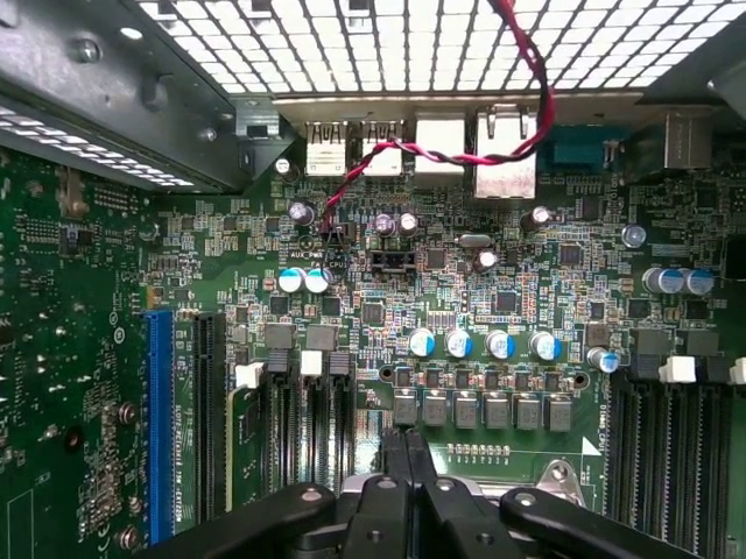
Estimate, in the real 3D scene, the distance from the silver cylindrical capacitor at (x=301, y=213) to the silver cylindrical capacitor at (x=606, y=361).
11.0 cm
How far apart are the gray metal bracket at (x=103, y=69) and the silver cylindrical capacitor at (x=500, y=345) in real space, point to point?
12.8 cm
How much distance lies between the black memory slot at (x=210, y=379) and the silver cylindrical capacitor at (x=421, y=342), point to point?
7.4 cm
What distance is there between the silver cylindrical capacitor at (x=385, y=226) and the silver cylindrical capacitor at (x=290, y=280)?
3.6 cm
